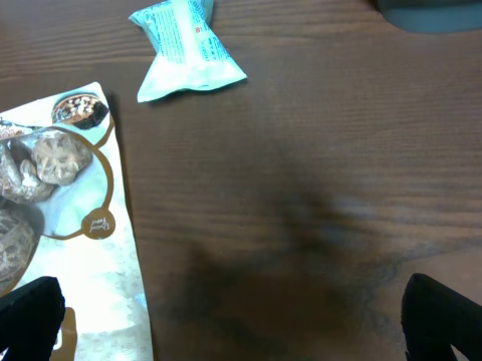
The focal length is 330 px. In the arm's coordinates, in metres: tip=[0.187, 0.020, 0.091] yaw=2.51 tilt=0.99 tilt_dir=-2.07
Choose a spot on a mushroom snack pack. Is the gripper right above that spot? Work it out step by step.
Mushroom snack pack: pixel (16, 169)
Where the gripper would land: (248, 331)
Error right in the picture ≈ -0.154 m
Error up in the picture ≈ 0.098 m
Picture right, in the arm's axes = (cos(yaw), sin(yaw)) = (cos(2.51), sin(2.51)) = (-0.807, 0.590)
Picture up, in the arm's axes = (-sin(yaw), cos(yaw)) = (-0.590, -0.807)
Move = error right · picture right + error up · picture up = -0.154 · (-0.807, 0.590) + 0.098 · (-0.590, -0.807) = (0.066, -0.170) m
Target = tip + move = (0.187, 0.020) + (0.066, -0.170) = (0.253, -0.150) m
Distance to move = √(0.066² + (-0.170)²) = 0.182 m
Lined up (within 0.02 m)? 0.182 ≥ 0.02, so no
